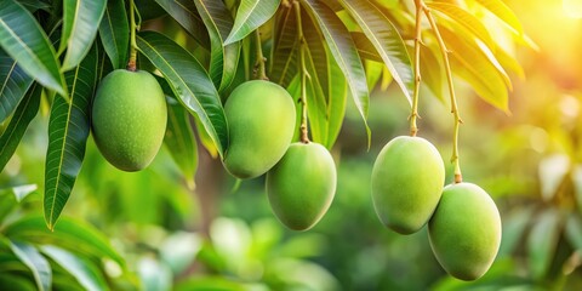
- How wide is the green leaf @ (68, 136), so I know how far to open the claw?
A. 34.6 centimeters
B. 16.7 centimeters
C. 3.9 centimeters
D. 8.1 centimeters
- C
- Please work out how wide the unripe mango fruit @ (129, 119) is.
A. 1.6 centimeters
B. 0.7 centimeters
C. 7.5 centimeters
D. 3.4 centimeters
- C
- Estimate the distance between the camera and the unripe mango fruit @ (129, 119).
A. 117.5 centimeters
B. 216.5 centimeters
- A
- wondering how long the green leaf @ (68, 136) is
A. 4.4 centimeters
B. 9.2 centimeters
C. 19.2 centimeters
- C
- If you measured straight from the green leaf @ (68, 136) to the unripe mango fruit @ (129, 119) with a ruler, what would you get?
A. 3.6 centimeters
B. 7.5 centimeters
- B
